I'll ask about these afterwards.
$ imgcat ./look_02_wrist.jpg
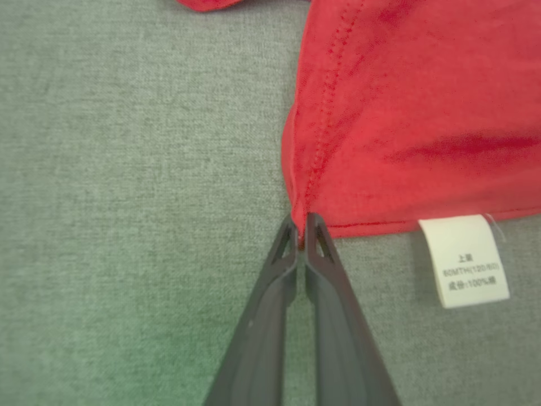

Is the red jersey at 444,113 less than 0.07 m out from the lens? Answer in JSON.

{"result": false}

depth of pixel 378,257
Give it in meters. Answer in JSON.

{"result_m": 0.101}

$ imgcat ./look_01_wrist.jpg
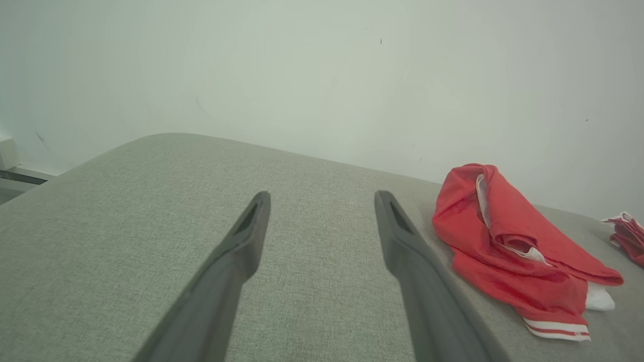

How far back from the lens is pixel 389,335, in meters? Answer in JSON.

{"result_m": 0.209}

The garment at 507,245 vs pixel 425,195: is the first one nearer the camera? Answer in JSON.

{"result": true}

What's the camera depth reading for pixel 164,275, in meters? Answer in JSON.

{"result_m": 0.215}

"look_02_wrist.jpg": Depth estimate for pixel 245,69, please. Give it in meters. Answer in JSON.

{"result_m": 0.121}

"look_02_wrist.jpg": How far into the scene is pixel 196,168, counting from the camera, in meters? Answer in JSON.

{"result_m": 0.106}

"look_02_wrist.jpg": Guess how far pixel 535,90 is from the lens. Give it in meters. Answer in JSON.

{"result_m": 0.110}

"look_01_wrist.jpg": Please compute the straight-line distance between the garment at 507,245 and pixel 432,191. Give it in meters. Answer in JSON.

{"result_m": 0.220}

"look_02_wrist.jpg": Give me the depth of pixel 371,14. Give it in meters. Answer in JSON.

{"result_m": 0.117}

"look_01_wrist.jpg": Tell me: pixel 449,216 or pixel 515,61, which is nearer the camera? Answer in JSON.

{"result": "pixel 449,216"}

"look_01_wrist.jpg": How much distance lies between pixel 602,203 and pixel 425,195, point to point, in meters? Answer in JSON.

{"result_m": 0.719}

